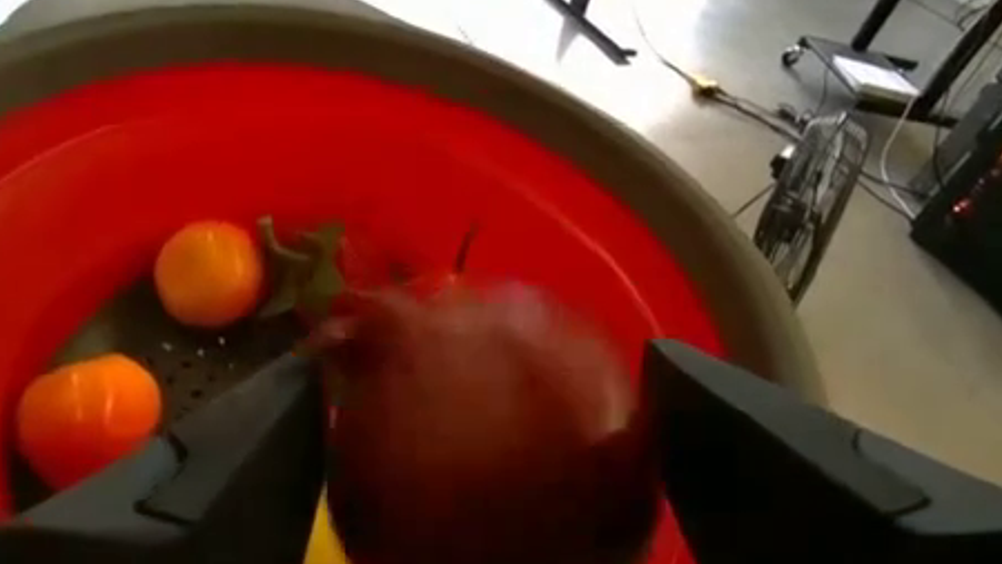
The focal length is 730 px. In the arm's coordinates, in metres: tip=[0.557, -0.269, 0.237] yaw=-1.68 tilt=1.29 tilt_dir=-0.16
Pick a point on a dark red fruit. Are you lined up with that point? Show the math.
Dark red fruit: at (486, 420)
Where the gripper would land, going straight down: (500, 364)
Offset right in the picture ≈ -0.005 m
Offset up in the picture ≈ -0.019 m
Picture right, in the arm's axes = (cos(yaw), sin(yaw)) = (cos(-1.68), sin(-1.68)) = (-0.109, -0.994)
Picture up, in the arm's axes = (-sin(yaw), cos(yaw)) = (0.994, -0.109)
Move = offset right × picture right + offset up × picture up = -0.005 × (-0.109, -0.994) + (-0.019) × (0.994, -0.109) = (-0.018, 0.007) m
New position = tip + move = (0.557, -0.269) + (-0.018, 0.007) = (0.539, -0.262) m
Distance to move = √((-0.018)² + 0.007²) = 0.019 m
Lined up (within 0.02 m)? 0.019 < 0.02, so yes
